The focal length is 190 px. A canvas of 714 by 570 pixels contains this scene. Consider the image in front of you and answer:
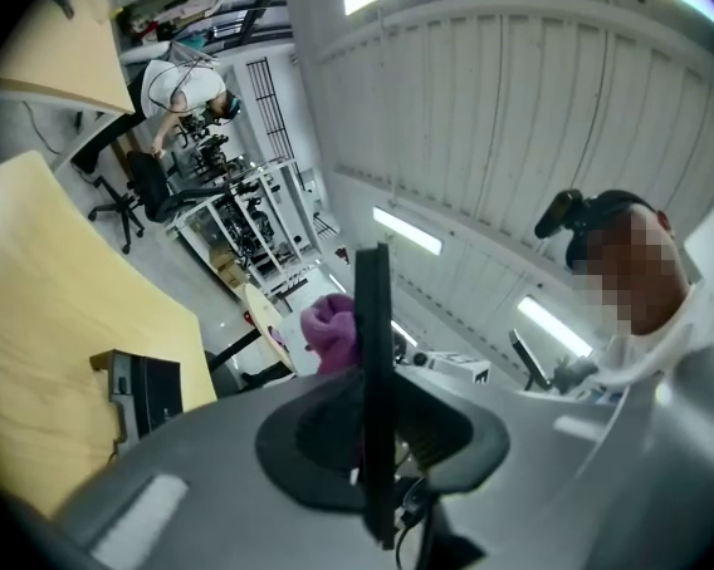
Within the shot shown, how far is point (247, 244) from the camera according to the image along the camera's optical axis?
8.725 ft

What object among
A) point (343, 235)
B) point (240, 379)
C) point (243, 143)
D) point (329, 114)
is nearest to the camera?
point (240, 379)

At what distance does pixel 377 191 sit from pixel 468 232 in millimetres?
1392

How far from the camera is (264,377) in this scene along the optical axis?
1425 millimetres

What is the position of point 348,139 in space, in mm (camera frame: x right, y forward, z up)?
(-159, 2481, 2234)

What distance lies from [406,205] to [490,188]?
1013 millimetres

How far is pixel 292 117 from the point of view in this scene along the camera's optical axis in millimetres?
5637

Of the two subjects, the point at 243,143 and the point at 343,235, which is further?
the point at 243,143

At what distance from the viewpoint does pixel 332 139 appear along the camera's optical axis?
2712 millimetres

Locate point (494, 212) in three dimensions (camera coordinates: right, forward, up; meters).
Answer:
(1.283, 1.446, 0.676)

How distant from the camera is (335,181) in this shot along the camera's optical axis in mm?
3338

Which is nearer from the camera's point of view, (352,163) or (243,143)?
(352,163)

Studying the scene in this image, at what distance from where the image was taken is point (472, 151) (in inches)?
49.89

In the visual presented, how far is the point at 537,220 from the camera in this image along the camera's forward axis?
113.6 centimetres

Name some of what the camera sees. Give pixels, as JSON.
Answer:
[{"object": "handset", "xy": [373, 377]}]

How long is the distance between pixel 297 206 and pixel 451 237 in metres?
2.461

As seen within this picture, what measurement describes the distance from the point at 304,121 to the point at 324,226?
4.397 m

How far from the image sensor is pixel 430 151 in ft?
5.270
